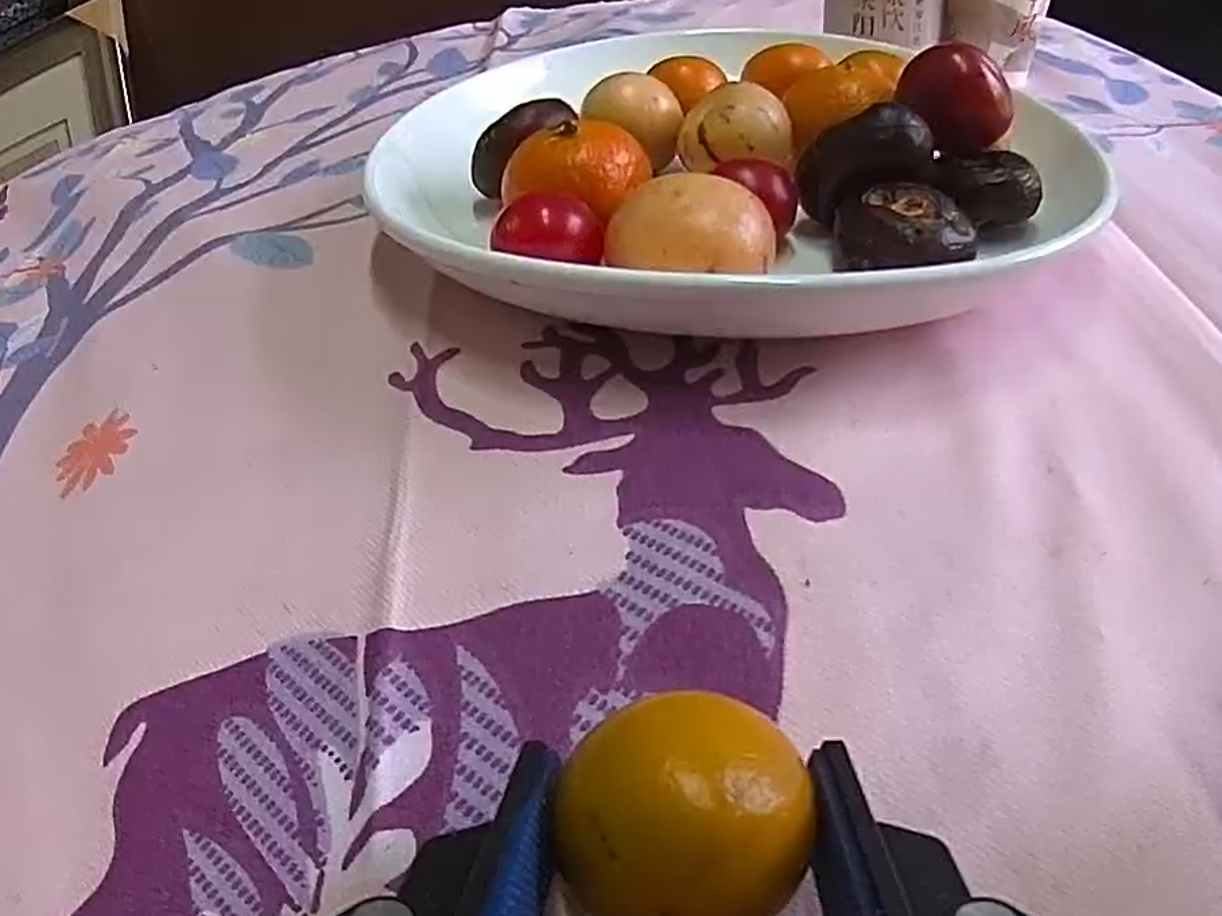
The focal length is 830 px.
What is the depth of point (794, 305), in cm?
17.9
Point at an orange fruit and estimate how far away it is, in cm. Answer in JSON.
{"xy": [681, 815], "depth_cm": 10.0}
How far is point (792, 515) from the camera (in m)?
0.18
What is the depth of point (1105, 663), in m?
0.15
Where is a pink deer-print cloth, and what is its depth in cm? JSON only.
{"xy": [179, 554], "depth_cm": 17.5}
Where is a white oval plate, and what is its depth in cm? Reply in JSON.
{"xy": [434, 158], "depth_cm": 26.8}
